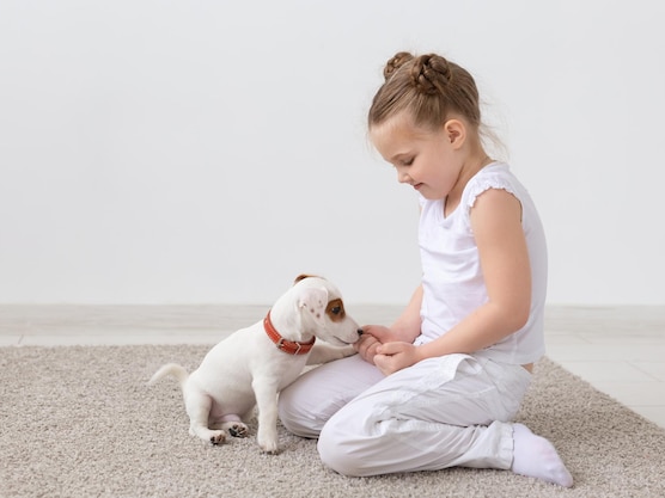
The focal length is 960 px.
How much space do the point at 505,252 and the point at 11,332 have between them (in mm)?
1487

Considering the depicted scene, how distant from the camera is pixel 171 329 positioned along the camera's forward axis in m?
2.48

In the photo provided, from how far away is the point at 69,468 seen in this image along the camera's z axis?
1.33 metres

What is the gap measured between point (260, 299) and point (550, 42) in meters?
1.06

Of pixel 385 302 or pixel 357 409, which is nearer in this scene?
pixel 357 409

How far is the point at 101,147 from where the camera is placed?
254 cm

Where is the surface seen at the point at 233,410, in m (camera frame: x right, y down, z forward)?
(-0.16, 0.26, 1.53)

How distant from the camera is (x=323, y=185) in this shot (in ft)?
8.54

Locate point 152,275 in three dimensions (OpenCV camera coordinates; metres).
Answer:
(-0.49, 0.07, 2.59)

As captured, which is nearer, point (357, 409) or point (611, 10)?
point (357, 409)

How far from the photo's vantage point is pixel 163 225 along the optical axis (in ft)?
8.44

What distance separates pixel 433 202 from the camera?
1.52 meters

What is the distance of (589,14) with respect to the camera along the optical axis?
2635 mm

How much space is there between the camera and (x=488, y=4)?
260 cm

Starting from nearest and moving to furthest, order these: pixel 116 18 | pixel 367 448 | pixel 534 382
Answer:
1. pixel 367 448
2. pixel 534 382
3. pixel 116 18

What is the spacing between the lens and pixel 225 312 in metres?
2.57

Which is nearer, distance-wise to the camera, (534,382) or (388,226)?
(534,382)

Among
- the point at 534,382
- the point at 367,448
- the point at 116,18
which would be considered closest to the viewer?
the point at 367,448

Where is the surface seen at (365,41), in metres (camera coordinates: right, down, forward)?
(0.09, -0.56, 2.58)

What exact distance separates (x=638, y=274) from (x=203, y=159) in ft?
4.13

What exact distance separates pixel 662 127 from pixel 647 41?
0.24 metres

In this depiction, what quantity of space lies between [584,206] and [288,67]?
90cm

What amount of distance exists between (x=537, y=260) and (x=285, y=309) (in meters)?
0.39
